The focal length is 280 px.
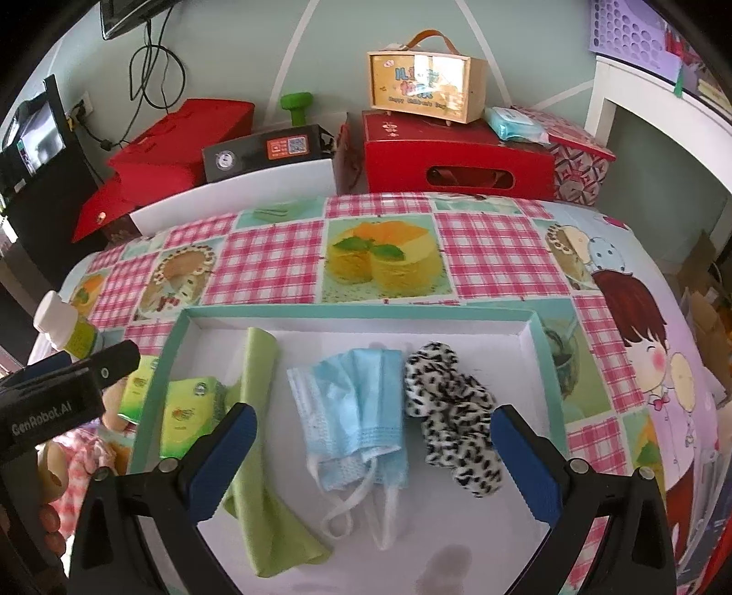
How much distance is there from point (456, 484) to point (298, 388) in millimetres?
114

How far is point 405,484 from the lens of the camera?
0.442 feet

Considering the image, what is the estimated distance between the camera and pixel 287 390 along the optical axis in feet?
0.62

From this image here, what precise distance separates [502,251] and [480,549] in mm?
259

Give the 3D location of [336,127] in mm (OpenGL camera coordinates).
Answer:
(-78, 438, -516)

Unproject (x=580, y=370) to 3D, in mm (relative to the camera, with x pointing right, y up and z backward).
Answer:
(170, -39, -180)

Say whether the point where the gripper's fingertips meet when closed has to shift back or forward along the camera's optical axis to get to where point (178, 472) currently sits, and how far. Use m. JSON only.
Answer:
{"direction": "back", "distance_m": 0.071}

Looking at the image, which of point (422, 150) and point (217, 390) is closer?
point (217, 390)

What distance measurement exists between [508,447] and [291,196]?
0.39 meters

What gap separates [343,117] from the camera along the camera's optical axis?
1.649 ft

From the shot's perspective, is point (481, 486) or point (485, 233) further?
point (485, 233)

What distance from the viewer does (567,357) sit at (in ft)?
0.62

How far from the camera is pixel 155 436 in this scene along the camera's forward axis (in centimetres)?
15.4

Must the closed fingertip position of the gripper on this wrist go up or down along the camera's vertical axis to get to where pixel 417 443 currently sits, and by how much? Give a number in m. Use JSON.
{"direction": "down", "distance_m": 0.039}

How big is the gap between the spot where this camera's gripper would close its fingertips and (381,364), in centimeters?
4.3

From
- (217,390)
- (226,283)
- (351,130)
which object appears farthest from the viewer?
(351,130)

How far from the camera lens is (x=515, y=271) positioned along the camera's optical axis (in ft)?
0.79

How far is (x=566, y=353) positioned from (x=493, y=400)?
99mm

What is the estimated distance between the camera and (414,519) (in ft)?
0.44

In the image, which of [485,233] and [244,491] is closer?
[244,491]

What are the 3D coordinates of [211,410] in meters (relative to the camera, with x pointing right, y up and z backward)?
(-0.105, -0.058, -0.157)

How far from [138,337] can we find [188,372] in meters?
0.11

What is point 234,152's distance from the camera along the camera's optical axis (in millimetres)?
310

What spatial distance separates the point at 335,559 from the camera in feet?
0.40

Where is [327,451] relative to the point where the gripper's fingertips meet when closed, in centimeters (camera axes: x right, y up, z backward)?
(-2.6, -3.8, -1.9)

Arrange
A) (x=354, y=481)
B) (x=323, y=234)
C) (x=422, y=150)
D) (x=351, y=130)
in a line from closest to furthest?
1. (x=354, y=481)
2. (x=323, y=234)
3. (x=422, y=150)
4. (x=351, y=130)

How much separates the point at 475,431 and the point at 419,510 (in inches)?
2.40
